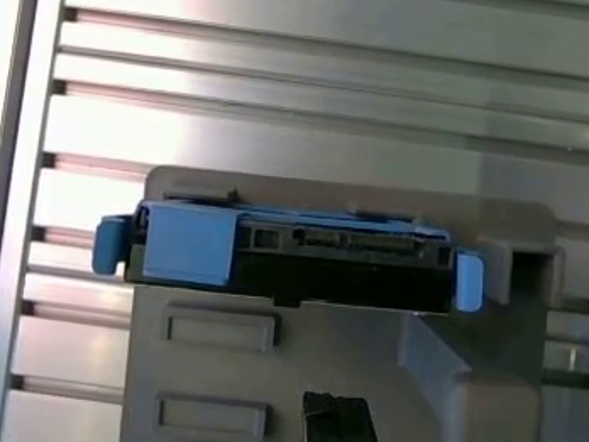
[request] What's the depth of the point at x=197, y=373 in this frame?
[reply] Estimated at 14.0 in.
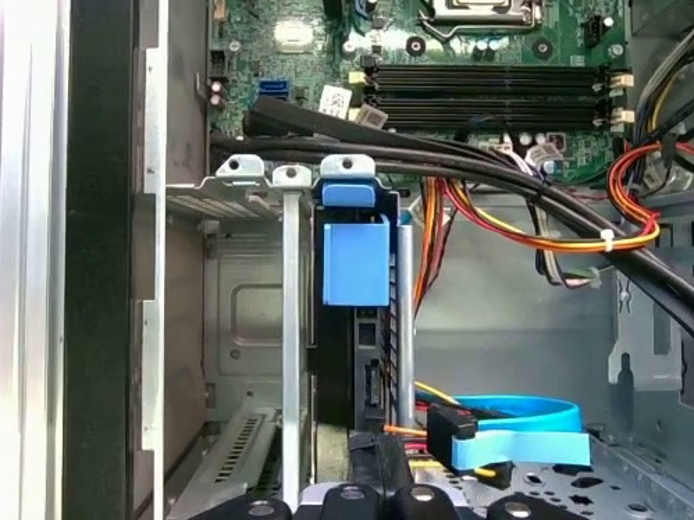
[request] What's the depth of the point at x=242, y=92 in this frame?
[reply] Estimated at 12.4 in.
